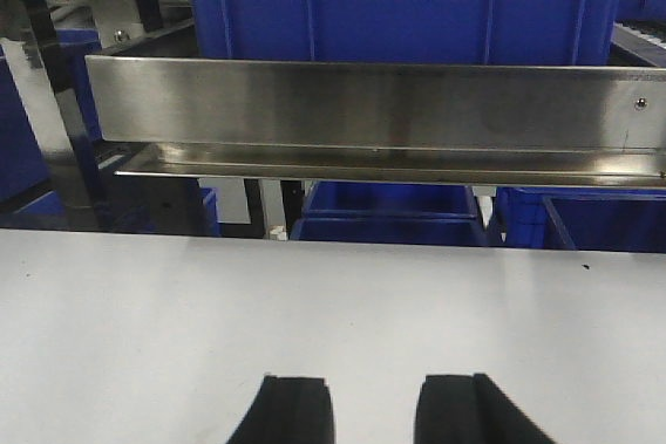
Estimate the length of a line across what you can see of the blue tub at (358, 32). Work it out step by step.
True span ≈ 32.6 cm
Endpoints: (197, 32), (611, 32)
Span in pixels = 611 - 197 = 414 px
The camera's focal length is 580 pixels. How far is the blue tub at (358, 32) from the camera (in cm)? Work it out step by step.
Distance from the camera = focal length × true span / span in pixels = 580 × 32.6 / 414 = 45.7 cm
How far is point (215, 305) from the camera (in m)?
0.490
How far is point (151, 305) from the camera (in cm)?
49.0
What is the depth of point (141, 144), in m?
0.508
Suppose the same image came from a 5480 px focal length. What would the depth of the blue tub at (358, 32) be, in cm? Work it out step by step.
Distance from the camera = focal length × true span / span in pixels = 5480 × 32.6 / 414 = 431.5 cm
